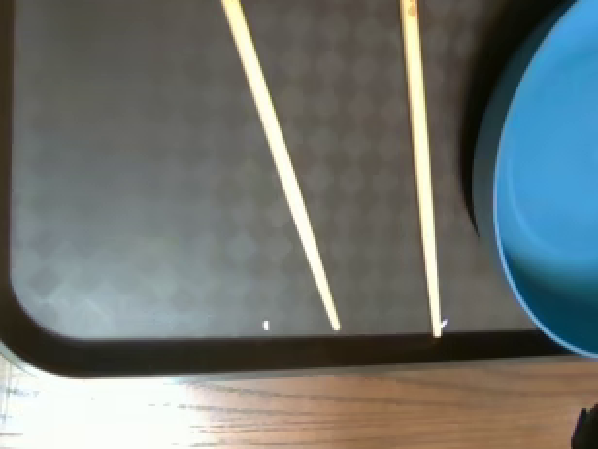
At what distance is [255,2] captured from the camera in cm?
27.4

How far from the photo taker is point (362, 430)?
35.3 cm

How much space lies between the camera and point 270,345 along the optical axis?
317mm

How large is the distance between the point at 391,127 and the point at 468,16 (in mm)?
66

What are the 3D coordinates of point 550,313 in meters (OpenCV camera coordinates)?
(0.130, 0.046, 0.330)

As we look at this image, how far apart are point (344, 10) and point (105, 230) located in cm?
14.7

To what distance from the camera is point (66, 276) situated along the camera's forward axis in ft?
0.91

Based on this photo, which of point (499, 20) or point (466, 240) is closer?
point (499, 20)

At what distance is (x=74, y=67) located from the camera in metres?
0.26

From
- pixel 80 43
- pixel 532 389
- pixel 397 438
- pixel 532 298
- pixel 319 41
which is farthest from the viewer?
pixel 532 389

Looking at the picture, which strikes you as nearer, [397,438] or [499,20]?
[499,20]

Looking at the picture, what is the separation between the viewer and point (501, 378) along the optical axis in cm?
37.7

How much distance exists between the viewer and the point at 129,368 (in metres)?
0.29

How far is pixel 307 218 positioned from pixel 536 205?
133mm

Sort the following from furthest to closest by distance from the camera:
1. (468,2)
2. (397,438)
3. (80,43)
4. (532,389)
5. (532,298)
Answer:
(532,389) → (397,438) → (532,298) → (468,2) → (80,43)

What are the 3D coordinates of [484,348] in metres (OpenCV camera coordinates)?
(0.104, 0.070, 0.359)

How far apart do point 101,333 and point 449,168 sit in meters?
0.19

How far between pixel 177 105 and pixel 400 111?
0.11m

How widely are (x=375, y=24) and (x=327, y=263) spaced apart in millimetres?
117

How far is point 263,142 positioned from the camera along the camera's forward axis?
0.29 metres

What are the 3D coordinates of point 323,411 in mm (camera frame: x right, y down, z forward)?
(13, 100, 342)

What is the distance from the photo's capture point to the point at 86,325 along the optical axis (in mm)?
285

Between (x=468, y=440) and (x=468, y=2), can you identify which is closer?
(x=468, y=2)
